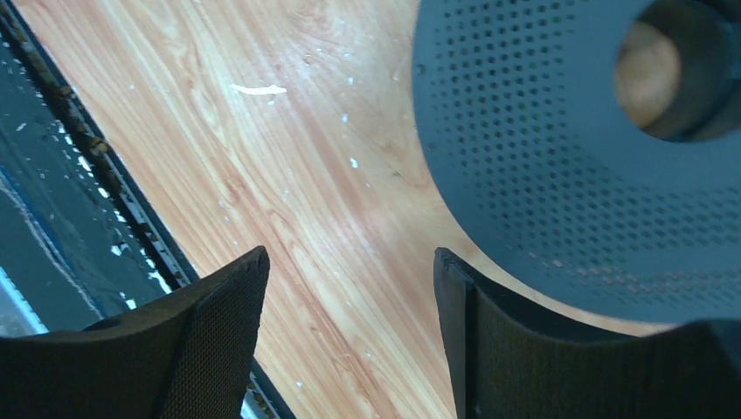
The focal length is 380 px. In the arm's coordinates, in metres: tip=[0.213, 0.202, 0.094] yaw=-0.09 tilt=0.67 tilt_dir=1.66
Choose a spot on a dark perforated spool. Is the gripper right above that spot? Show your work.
Dark perforated spool: at (595, 205)
Spot straight below the gripper: (377, 212)
Gap right in the picture ≈ 0.093 m
Gap up in the picture ≈ 0.020 m
Picture right, in the arm's axes = (cos(yaw), sin(yaw)) = (cos(-0.09), sin(-0.09)) = (0.996, -0.090)
Picture up, in the arm's axes = (-sin(yaw), cos(yaw)) = (0.090, 0.996)
Move = gap right * picture right + gap up * picture up = 0.093 * (0.996, -0.090) + 0.020 * (0.090, 0.996) = (0.094, 0.012) m
Goal = tip + move = (0.213, 0.202) + (0.094, 0.012) = (0.307, 0.214) m
Length of the move = sqrt(0.094^2 + 0.012^2) = 0.095 m
Lined up (within 0.02 m)? 0.095 >= 0.02, so no
